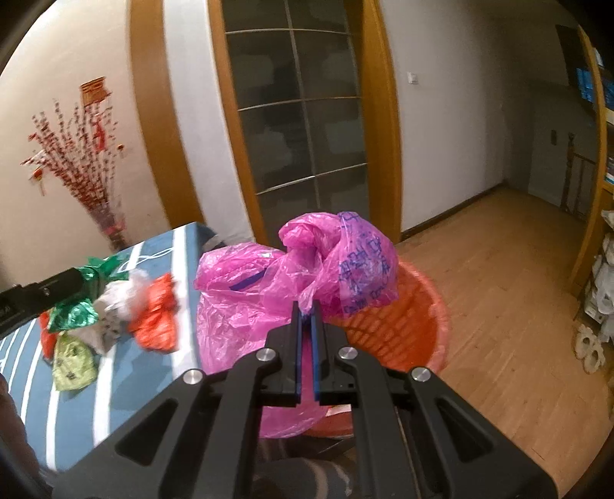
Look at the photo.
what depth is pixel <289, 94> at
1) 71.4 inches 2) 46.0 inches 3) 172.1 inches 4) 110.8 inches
2)
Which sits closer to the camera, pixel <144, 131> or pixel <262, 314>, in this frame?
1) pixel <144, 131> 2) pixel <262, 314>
2)
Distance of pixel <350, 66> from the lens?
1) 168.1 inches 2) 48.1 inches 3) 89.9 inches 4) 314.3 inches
2)
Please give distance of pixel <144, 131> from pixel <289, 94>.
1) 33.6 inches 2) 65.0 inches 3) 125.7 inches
1)
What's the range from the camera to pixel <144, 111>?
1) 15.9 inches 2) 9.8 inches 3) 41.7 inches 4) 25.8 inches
4)
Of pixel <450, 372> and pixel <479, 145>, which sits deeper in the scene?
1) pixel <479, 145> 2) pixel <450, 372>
1)
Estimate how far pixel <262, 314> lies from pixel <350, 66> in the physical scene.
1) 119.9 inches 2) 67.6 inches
2)
